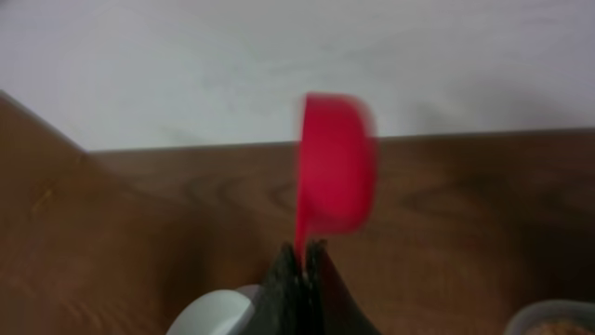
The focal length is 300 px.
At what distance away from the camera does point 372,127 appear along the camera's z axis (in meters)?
0.431

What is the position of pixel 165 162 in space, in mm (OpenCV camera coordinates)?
(-282, -8, 659)

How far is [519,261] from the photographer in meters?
0.281

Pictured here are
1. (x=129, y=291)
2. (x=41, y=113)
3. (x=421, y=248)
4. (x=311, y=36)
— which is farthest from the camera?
(x=41, y=113)

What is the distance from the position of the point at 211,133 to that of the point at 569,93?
52.4 cm

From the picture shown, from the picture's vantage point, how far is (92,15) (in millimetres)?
441

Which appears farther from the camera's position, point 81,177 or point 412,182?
point 81,177

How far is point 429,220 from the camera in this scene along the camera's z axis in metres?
0.341

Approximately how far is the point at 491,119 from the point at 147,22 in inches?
18.39

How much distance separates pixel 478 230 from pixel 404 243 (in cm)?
7.5

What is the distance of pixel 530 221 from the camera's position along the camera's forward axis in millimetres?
298

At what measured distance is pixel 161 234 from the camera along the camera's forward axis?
0.518 metres

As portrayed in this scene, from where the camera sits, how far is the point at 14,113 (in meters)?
0.768

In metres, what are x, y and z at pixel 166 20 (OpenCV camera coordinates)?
(-0.171, -0.194, 0.401)

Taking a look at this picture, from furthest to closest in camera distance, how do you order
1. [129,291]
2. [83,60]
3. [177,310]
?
1. [83,60]
2. [129,291]
3. [177,310]

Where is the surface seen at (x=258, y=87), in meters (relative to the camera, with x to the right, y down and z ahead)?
(-0.052, -0.114, 0.443)

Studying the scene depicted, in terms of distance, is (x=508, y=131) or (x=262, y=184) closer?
(x=508, y=131)

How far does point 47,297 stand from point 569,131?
2.731 feet

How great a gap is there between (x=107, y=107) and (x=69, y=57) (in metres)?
0.122

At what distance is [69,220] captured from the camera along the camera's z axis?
68.3 cm

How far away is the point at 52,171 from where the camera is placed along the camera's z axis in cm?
84.0

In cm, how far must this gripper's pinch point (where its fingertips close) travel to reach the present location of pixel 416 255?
27.1

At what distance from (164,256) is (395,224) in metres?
0.361

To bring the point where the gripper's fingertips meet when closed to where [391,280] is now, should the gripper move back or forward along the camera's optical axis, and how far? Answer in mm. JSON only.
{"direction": "forward", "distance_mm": 223}

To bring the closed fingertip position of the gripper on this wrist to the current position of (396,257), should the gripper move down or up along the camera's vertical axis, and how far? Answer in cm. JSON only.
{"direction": "down", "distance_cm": 6.6}

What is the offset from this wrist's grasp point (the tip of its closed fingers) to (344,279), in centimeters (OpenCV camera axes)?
(5.6, 9.3, 24.5)

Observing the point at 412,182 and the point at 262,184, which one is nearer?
the point at 412,182
